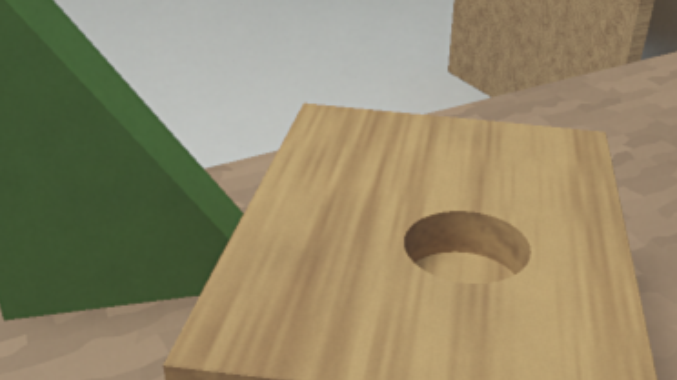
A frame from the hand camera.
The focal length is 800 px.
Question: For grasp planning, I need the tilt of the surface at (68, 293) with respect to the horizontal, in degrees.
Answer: 90°.

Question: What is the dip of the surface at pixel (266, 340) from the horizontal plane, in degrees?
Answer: 0°.

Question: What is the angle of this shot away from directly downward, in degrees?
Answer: 59°.

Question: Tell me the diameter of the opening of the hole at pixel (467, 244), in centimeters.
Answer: 4 cm.

